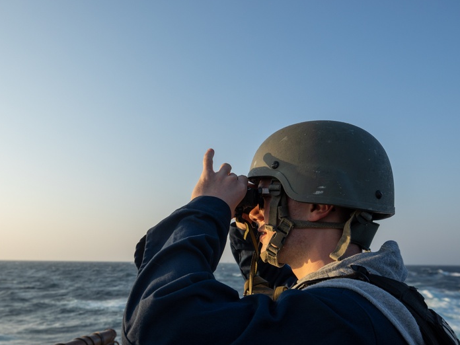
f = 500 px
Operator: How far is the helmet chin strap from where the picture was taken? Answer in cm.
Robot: 93 cm
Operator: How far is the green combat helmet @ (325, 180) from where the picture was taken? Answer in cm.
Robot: 91 cm
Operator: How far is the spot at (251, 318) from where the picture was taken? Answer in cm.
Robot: 66 cm
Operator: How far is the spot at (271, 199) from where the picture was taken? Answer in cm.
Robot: 94 cm
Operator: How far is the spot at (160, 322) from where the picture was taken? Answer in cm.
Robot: 67 cm
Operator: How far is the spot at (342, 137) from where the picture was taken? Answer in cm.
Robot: 95 cm
